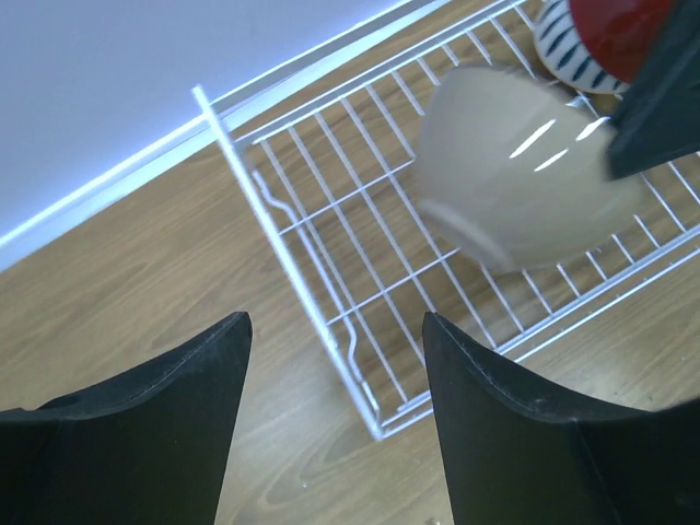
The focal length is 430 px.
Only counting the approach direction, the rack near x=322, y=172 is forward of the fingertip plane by 0.26 metres.
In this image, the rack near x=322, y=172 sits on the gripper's left.
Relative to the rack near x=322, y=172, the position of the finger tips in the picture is lower.
